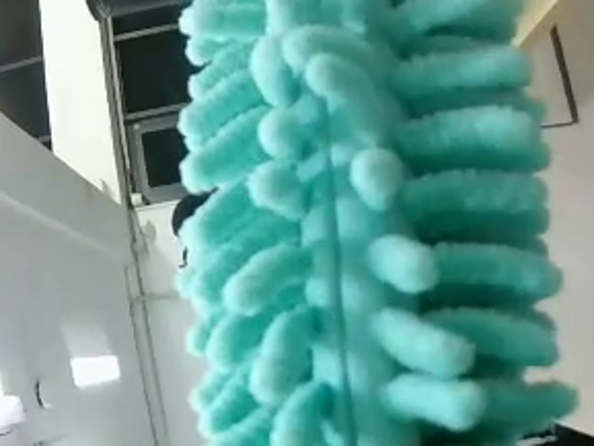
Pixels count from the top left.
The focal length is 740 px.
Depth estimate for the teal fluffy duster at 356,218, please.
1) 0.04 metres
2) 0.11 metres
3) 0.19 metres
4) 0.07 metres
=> 2
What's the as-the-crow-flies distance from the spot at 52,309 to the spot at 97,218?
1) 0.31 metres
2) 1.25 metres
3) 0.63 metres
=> 2
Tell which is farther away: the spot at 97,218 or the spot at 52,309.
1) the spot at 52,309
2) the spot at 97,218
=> 2
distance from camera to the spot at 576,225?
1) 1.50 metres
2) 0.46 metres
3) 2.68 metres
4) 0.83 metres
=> 4
